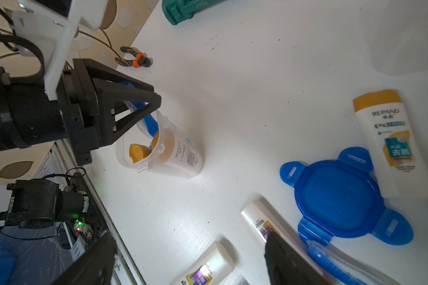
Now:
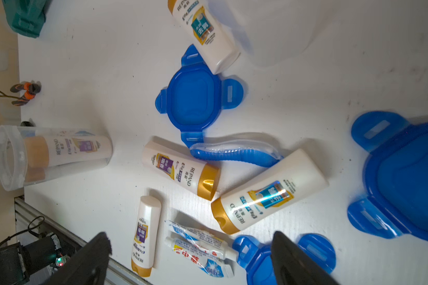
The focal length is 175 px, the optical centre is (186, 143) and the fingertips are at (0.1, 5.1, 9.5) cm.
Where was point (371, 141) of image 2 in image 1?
out of view
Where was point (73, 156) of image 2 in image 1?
[180, 162]
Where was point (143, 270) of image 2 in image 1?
out of view
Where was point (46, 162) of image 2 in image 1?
[165, 160]
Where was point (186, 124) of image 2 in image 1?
[314, 215]
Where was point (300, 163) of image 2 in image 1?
out of view
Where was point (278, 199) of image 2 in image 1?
out of view
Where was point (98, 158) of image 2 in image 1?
[187, 171]
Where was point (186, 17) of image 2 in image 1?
[382, 128]
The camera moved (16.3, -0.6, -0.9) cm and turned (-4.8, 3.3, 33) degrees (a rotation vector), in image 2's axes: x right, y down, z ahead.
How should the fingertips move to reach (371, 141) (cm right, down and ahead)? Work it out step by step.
Same point in image 1: out of view, so can't triangulate
Depth by eye ≈ 15.2 cm
Right of the camera = (x - centre x) · depth / focal length = (371 - 186) · 15.2 / 175 = 16.1 cm
Down from the camera = (y - centre y) · depth / focal length = (141 - 143) · 15.2 / 175 = -0.2 cm
From the fingertips = (right, down, depth) - fingertips = (16.1, -0.2, 15.2) - (0.1, 5.1, 9.5) = (16.0, -5.3, 5.7) cm
Would the fingertips close on that exact spot? no
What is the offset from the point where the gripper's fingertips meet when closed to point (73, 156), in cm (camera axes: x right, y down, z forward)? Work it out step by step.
Same point in image 1: (180, 162)
Lens distortion: small
Without the rotation = (180, 162) rotated by (4.8, -3.3, -33) degrees = (178, 151)
Disparity in x = 178 - 73 = 105 px
Pixels from centre = 178 - 186 = -8 px
Depth = (focal length · move right - pixels from centre · move ahead) / disparity = (175 · 16.3 - (-8) · (-0.9)) / 105 = (2852.5 - 7.2) / 105 = 2845.3 / 105 = 27.1 cm
Right of the camera ≈ -17.8 cm
Down from the camera ≈ 1.9 cm
From the fingertips = (right, down, depth) - fingertips = (-17.8, 1.9, 27.1) - (0.1, 5.1, 9.5) = (-17.9, -3.2, 17.6) cm
Would the fingertips close on that exact spot? no
